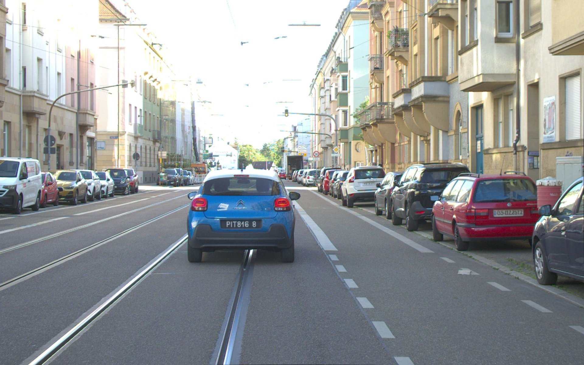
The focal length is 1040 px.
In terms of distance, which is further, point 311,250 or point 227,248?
point 311,250

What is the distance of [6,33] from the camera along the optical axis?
45.3 m

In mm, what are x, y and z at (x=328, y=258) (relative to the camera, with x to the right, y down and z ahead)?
(650, 1331, 17586)

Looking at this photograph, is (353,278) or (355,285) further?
(353,278)

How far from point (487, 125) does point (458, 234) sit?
18.2 metres

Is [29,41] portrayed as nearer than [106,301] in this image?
No

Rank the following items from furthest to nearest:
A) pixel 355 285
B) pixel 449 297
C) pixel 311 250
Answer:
pixel 311 250 → pixel 355 285 → pixel 449 297

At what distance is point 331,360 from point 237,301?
3.74 metres

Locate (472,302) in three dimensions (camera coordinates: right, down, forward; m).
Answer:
(2.15, 1.44, 12.28)

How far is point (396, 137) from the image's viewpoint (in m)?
61.2

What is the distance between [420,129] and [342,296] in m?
37.3

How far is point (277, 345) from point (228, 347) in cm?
43

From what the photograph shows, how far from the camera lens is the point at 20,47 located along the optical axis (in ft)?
168

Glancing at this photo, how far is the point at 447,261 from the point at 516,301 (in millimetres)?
5070

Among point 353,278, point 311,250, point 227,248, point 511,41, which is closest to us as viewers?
point 353,278

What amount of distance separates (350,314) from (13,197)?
2659cm

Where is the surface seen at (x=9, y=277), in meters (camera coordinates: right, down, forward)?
(-3.93, 1.37, 14.56)

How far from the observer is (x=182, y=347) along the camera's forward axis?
8.90 m

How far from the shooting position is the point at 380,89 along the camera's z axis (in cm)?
7583

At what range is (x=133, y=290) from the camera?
1301 cm

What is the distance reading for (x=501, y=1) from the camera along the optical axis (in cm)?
3100

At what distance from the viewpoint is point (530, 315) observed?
36.8 ft

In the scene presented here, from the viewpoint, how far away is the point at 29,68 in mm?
52710
